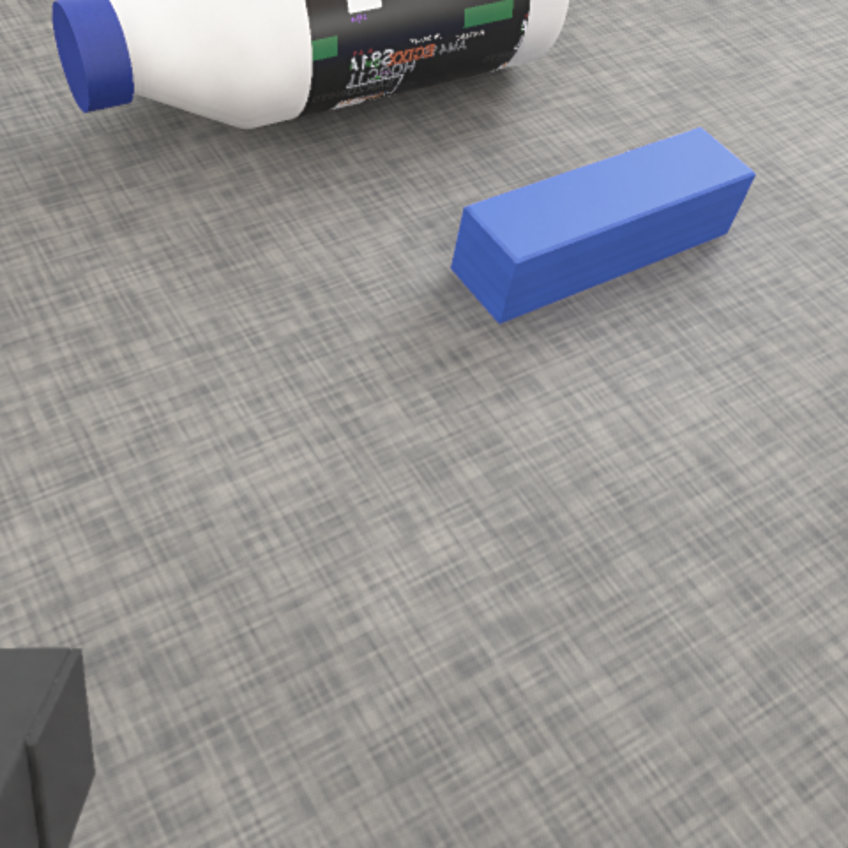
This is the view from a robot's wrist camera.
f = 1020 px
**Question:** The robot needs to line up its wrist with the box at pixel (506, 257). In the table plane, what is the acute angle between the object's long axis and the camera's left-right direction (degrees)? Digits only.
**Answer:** 33

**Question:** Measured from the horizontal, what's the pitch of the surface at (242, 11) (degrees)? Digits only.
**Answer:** 56

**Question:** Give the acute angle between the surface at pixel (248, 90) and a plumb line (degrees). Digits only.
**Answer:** 6

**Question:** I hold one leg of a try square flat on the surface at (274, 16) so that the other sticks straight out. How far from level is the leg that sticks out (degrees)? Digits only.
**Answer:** 34

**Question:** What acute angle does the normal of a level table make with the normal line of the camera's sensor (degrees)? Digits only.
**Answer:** 39

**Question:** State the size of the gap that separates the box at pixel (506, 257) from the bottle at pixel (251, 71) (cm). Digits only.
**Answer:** 5.7

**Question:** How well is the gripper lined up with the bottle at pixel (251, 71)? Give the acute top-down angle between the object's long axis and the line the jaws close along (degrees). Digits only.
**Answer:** 27

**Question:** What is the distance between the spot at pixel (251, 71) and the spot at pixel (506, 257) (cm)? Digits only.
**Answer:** 9.0

